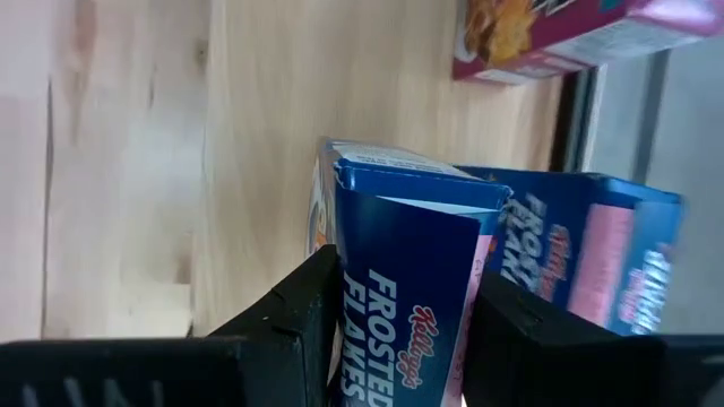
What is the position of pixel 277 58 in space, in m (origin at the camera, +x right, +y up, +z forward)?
(-0.046, 0.080, 0.207)

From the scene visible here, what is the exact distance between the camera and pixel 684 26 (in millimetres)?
123

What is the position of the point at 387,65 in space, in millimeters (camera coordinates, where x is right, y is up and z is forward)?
(17, 82, 222)

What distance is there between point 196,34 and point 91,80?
70mm

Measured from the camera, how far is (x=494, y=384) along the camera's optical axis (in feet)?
0.224

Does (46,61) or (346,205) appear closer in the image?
(346,205)

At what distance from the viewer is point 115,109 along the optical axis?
0.230 metres

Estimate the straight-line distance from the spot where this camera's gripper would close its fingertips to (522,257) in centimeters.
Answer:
6.9

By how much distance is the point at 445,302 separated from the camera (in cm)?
7.4

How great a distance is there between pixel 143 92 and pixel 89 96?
0.031 metres

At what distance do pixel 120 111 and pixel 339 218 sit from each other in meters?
0.221

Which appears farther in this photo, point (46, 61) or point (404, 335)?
point (46, 61)

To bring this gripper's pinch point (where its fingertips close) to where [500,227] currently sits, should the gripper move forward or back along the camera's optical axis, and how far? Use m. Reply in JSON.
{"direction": "forward", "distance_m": 0.055}

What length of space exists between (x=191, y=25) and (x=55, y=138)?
10.9 centimetres

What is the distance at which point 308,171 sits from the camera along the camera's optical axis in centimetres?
21.9

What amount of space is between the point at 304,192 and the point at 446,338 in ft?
0.513

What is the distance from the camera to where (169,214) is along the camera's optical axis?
245mm

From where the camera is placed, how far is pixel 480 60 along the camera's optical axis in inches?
7.96

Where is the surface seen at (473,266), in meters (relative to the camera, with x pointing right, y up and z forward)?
(0.022, -0.013, 0.072)

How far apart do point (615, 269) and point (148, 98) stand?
0.263 metres

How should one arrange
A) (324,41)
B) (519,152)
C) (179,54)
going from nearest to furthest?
(324,41) < (179,54) < (519,152)

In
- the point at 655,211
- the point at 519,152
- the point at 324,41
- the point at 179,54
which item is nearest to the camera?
the point at 655,211

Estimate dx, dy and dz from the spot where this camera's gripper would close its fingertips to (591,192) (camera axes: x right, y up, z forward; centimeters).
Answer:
(6.7, 2.1, 1.3)

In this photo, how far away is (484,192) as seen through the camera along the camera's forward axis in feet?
0.257

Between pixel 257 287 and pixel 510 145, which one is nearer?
pixel 257 287

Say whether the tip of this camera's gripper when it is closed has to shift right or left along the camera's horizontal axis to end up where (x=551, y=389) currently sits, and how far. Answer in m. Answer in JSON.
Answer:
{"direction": "right", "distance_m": 0.017}

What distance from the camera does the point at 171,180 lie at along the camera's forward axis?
243 mm
